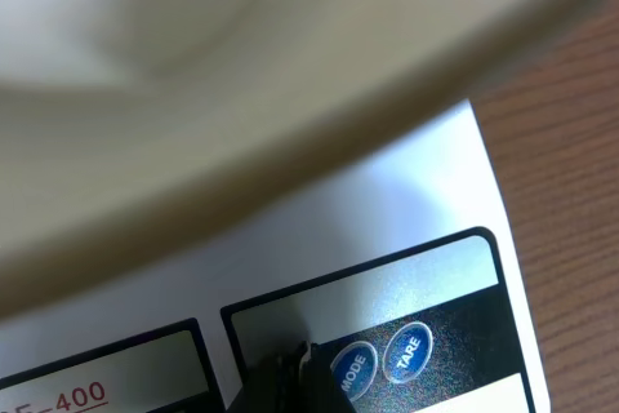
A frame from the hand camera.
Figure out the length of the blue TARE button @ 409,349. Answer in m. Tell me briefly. About 0.016 meters.
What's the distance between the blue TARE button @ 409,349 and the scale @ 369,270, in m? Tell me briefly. Best guess: 0.022 meters.
